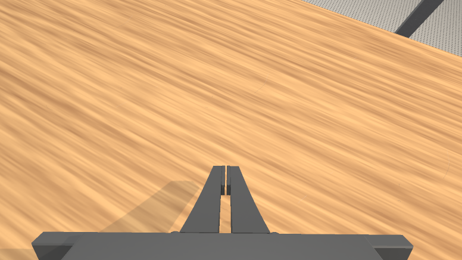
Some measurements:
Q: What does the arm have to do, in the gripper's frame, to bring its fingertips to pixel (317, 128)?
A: 0.087 meters to the right, 0.010 meters up, 0.062 meters forward
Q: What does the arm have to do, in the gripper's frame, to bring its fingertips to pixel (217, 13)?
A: 0.011 meters to the left, 0.125 meters up, 0.184 meters forward
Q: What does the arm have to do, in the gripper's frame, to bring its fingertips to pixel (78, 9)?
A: 0.183 meters to the left, 0.128 meters up, 0.175 meters forward
